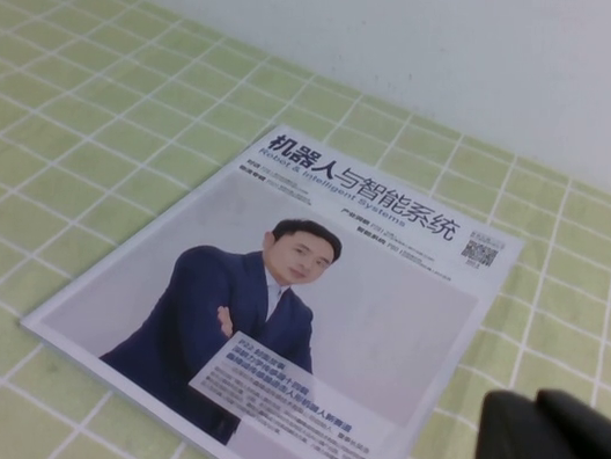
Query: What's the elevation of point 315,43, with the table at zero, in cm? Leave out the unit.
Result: 2.5
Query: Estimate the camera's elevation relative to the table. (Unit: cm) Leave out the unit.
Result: 32.6
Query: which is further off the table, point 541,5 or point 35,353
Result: point 541,5
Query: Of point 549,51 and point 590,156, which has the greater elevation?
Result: point 549,51
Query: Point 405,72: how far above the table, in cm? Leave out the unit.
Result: 3.2
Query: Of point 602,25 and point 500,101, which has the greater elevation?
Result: point 602,25
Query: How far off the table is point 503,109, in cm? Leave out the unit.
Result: 3.3
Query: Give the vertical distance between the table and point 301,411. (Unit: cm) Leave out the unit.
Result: 0.0
